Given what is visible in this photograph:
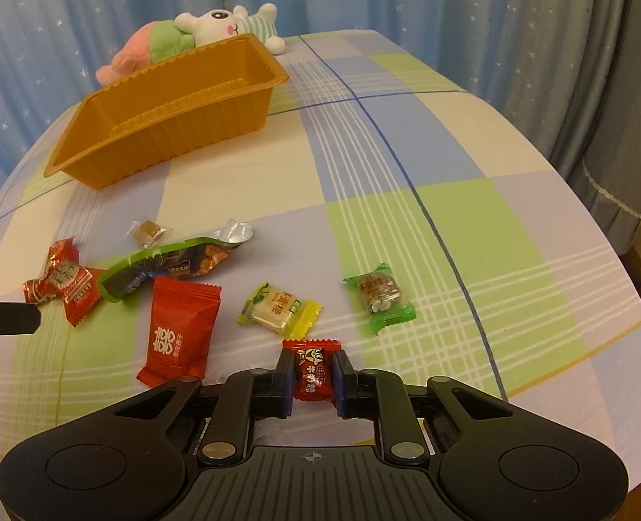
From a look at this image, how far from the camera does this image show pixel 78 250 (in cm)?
24.8

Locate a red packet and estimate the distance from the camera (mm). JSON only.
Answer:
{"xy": [180, 331], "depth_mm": 160}

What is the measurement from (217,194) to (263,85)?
0.366ft

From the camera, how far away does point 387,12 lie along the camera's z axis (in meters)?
0.668

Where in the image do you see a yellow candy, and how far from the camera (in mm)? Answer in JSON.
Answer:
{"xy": [279, 312], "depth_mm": 181}

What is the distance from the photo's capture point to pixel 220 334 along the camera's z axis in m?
0.188

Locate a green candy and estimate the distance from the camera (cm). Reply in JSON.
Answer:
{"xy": [378, 296], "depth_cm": 17.8}

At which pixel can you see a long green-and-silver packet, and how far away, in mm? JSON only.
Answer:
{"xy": [171, 263], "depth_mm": 196}

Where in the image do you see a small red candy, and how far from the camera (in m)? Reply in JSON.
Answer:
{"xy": [311, 372], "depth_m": 0.133}

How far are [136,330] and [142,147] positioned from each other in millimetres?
193

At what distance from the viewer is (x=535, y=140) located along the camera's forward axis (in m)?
0.991

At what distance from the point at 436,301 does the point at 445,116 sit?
24.5 cm

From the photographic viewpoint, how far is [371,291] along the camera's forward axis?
0.592 ft

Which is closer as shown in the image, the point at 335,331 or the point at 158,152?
the point at 335,331

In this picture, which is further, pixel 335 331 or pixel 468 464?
pixel 335 331

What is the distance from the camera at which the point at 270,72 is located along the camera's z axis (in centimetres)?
29.3

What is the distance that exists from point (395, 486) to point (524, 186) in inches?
11.38

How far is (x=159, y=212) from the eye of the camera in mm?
264

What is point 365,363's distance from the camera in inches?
6.71

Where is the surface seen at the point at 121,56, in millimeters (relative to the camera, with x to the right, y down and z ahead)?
(-332, -355, 389)

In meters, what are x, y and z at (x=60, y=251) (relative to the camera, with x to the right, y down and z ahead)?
(-0.242, -0.013, 0.228)

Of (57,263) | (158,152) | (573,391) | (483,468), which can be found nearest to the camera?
(483,468)
